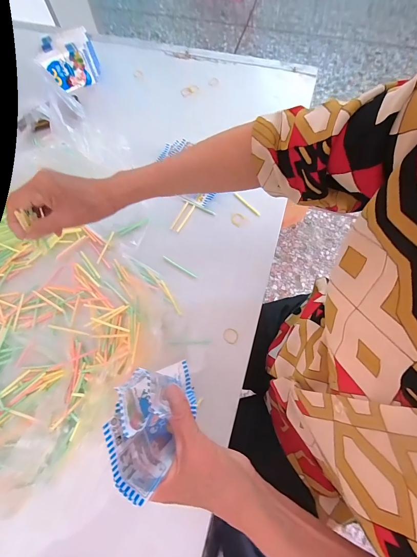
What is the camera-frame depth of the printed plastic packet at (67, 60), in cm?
55.8
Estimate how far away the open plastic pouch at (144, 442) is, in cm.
23.5
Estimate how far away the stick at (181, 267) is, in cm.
44.3
